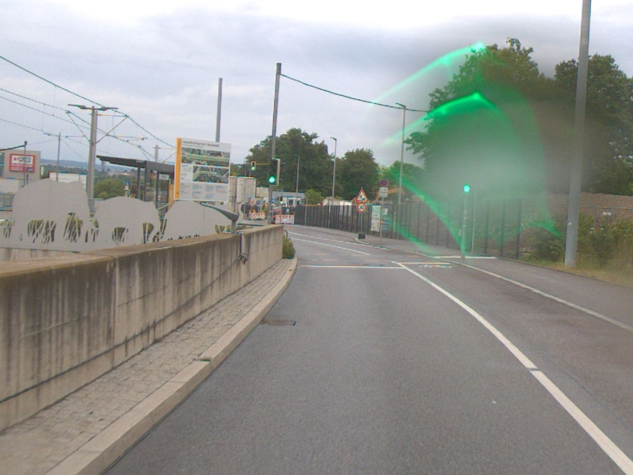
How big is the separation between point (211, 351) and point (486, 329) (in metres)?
4.53

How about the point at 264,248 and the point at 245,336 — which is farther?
the point at 264,248

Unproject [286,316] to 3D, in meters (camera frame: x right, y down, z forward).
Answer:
(-0.44, 1.11, 14.07)

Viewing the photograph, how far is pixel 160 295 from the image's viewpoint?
10028 millimetres

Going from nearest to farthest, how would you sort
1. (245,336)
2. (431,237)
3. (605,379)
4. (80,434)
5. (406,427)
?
1. (80,434)
2. (406,427)
3. (605,379)
4. (245,336)
5. (431,237)

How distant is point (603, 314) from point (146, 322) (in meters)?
7.97

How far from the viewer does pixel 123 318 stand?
27.9ft

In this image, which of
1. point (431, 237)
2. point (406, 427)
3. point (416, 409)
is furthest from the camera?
point (431, 237)

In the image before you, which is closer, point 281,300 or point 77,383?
point 77,383

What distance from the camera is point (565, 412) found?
7384mm

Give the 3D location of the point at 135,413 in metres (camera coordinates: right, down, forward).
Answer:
(-1.25, 1.16, 6.76)

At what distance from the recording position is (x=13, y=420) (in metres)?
6.04

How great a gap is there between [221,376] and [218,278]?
5303 millimetres

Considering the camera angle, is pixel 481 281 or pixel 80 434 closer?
pixel 80 434

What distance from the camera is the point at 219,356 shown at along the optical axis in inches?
374

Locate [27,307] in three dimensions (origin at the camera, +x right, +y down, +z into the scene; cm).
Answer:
(-182, 42, 619)

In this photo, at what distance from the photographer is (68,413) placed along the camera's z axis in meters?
6.51

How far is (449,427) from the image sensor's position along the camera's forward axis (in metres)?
6.82

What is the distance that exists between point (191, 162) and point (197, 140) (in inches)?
46.4

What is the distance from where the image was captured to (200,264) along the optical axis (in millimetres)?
12488

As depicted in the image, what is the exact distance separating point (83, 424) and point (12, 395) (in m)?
0.54

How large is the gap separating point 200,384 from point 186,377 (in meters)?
0.26

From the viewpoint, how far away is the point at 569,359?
10.2 metres
